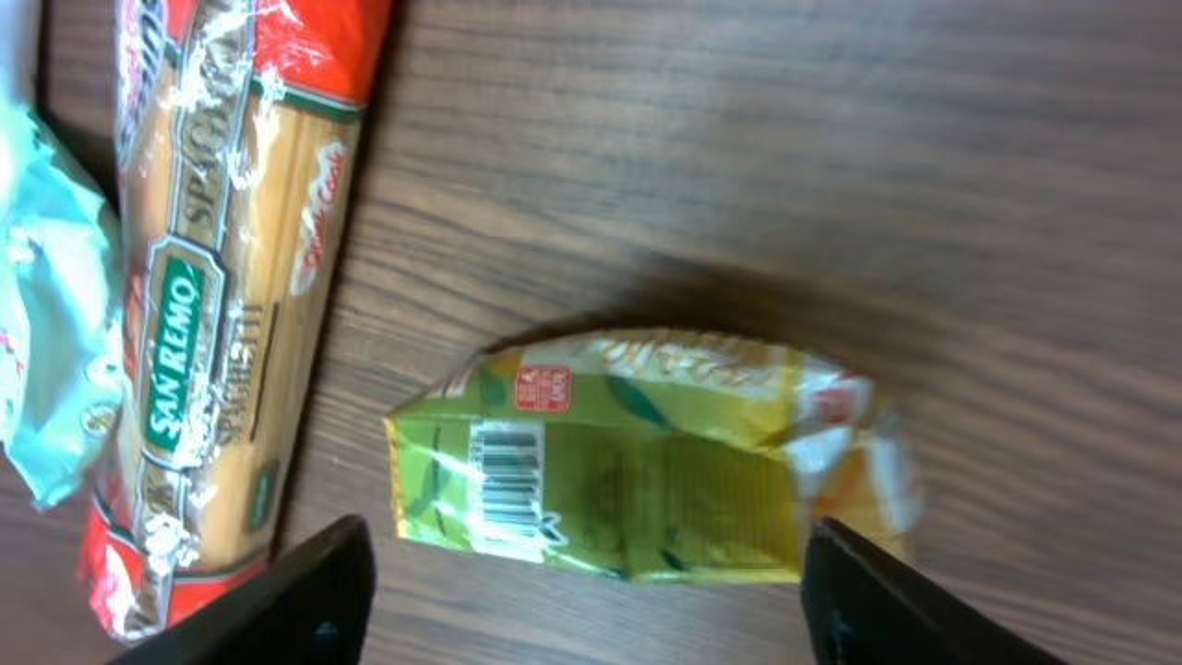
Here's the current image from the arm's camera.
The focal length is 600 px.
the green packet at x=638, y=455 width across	66 millimeters
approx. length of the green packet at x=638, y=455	132 millimeters
